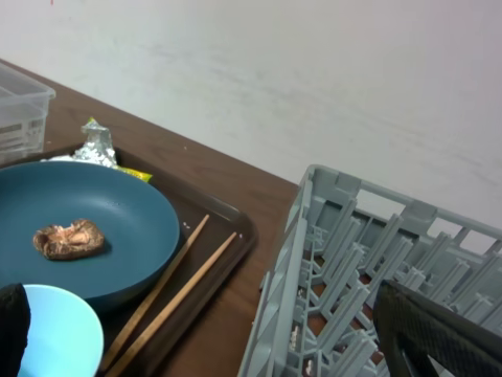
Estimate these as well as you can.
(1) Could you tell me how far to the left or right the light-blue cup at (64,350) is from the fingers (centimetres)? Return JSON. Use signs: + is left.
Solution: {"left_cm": 7.7}
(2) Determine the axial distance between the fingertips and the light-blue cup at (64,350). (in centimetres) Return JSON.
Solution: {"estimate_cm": 6.1}
